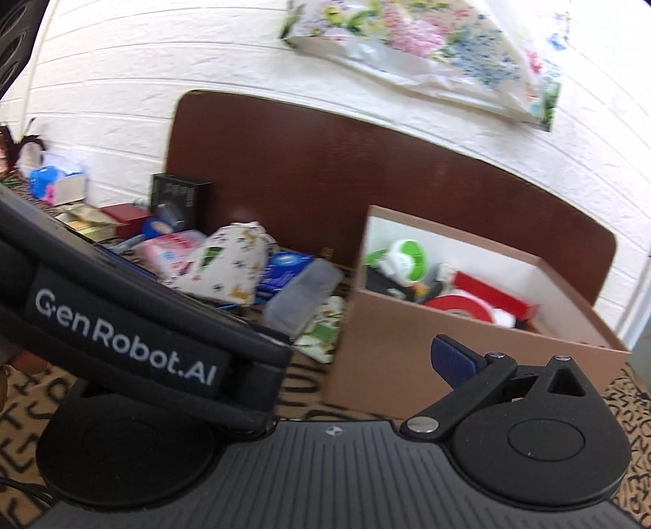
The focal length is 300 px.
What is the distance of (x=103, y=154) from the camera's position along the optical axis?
483 millimetres

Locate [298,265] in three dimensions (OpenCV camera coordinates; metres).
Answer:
(-0.048, 0.005, 0.416)

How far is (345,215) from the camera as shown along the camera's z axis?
46.2cm

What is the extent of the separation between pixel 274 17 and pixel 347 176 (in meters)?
0.317

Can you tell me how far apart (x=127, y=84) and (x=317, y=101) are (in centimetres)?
40.9

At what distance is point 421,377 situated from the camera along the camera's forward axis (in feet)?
0.713

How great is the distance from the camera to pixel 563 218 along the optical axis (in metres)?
0.410

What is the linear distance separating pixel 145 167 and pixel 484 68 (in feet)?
2.034

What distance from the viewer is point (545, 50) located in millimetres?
312

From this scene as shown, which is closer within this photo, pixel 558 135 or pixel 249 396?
pixel 249 396

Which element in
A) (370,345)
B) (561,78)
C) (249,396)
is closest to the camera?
(249,396)

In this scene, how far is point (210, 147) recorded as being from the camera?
0.453 metres

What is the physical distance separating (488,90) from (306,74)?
0.948 feet

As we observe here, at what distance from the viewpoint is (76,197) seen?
0.490 metres

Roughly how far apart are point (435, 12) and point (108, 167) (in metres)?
0.673

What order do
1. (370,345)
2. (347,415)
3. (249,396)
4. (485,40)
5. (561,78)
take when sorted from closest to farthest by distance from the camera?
1. (249,396)
2. (370,345)
3. (347,415)
4. (485,40)
5. (561,78)

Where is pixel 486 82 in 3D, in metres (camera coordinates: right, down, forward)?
(0.236, -0.277, 0.365)

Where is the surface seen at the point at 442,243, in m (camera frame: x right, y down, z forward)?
(0.167, -0.028, 0.442)

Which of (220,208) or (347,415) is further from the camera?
(220,208)

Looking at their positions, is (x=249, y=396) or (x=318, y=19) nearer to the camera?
(x=249, y=396)

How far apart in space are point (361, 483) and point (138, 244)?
43.2 centimetres

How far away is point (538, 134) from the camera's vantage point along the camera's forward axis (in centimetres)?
40.7

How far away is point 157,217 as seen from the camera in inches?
17.61
